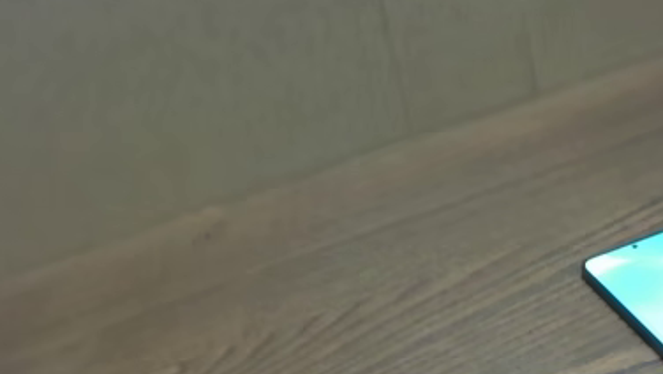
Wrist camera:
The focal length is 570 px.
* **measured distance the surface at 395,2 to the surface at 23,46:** 0.356 metres
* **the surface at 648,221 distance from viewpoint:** 0.382 metres
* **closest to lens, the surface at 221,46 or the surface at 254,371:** the surface at 254,371
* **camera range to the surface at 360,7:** 0.583 metres
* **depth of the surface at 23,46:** 0.554 metres
